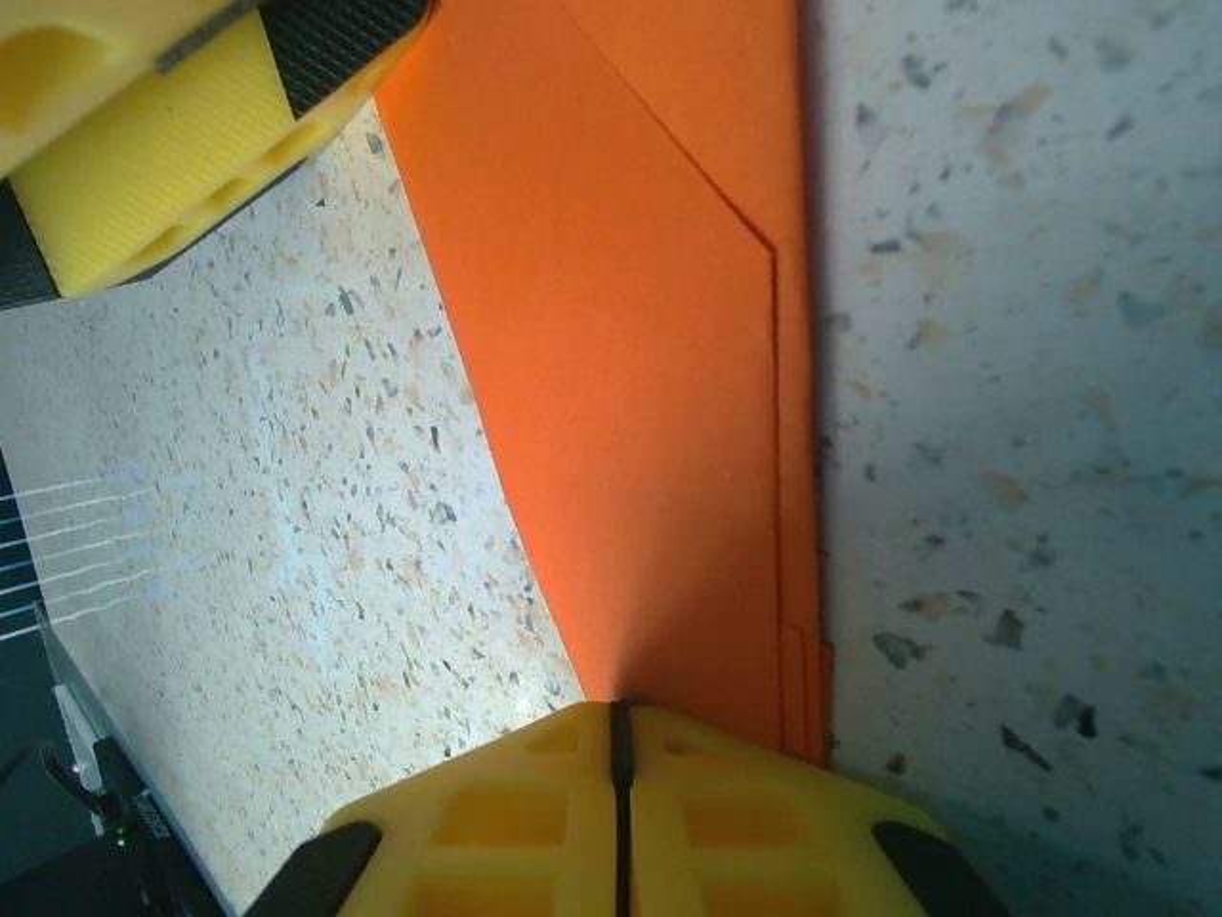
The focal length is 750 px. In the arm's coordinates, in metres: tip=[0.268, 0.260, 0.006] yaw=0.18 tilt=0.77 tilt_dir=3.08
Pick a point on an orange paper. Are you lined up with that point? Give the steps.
Orange paper: at (600, 151)
Spot straight below the gripper: (637, 735)
Error right in the picture ≈ -0.002 m
Error up in the picture ≈ 0.068 m
Picture right, in the arm's axes = (cos(yaw), sin(yaw)) = (cos(0.18), sin(0.18)) = (0.984, 0.179)
Picture up, in the arm's axes = (-sin(yaw), cos(yaw)) = (-0.179, 0.984)
Move = error right × picture right + error up × picture up = -0.002 × (0.984, 0.179) + 0.068 × (-0.179, 0.984) = (-0.014, 0.067) m
Goal = tip + move = (0.268, 0.260) + (-0.014, 0.067) = (0.254, 0.327) m
Distance to move = √((-0.014)² + 0.067²) = 0.068 m
Lined up (within 0.02 m)? 0.068 ≥ 0.02, so no
